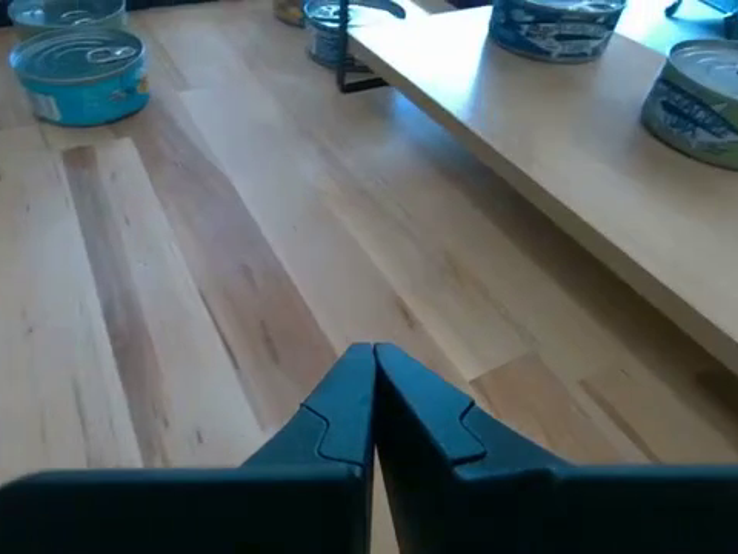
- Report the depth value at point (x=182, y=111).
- 34.9cm
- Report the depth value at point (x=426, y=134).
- 35.8cm
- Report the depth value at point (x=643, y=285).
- 21.9cm
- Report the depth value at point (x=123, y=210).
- 27.2cm
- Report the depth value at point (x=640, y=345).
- 24.6cm
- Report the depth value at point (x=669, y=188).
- 26.0cm
